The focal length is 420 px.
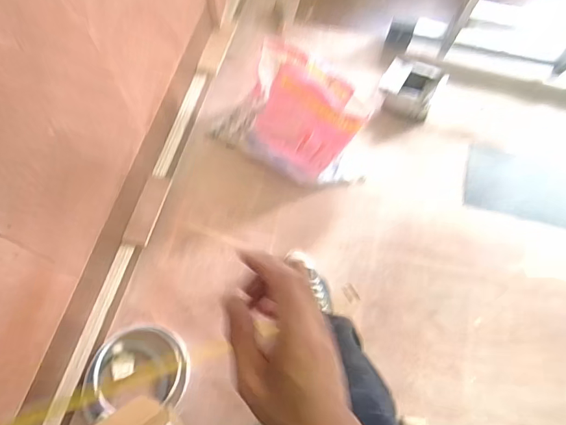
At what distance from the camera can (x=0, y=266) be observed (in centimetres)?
63.2

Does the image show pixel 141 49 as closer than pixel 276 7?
Yes

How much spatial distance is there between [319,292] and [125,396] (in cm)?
47.3

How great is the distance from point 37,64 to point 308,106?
548 mm

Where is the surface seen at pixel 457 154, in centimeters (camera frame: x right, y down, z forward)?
(47.6, -15.8, 112.9)

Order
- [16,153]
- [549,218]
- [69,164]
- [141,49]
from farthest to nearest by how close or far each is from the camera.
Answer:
[549,218], [141,49], [69,164], [16,153]

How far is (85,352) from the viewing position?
0.914 m

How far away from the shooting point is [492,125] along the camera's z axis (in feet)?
4.015

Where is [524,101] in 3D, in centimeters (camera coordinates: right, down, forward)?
(72.6, -33.3, 124.5)

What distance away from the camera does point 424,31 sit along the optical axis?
1359mm

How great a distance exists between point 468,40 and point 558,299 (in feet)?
2.678

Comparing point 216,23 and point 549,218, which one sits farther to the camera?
point 216,23

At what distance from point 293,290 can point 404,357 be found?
735 mm

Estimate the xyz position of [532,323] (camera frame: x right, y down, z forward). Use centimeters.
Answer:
(58.9, 26.1, 97.5)

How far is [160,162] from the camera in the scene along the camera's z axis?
3.523 feet

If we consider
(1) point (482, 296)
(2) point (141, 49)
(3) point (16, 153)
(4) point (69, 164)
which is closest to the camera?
(3) point (16, 153)

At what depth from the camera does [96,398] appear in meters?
0.902

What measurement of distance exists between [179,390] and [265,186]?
52.2 cm

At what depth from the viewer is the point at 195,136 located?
1167 mm

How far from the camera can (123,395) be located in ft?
2.970

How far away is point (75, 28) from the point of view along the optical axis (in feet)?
2.205

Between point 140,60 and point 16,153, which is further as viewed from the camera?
point 140,60

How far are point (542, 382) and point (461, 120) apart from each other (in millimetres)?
713
